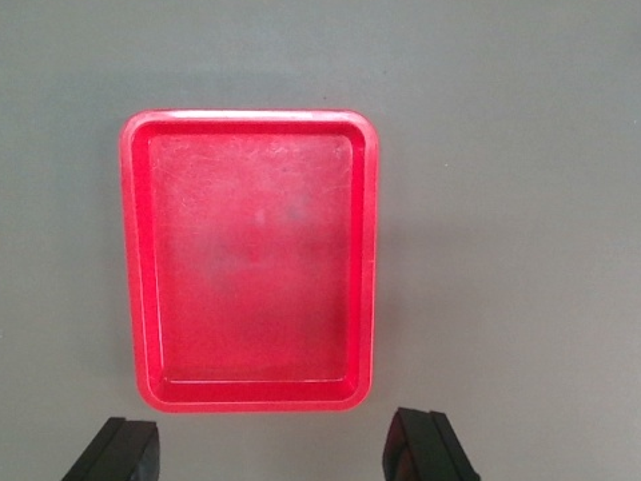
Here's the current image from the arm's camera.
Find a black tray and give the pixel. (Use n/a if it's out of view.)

n/a

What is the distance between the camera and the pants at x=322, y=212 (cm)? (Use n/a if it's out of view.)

n/a

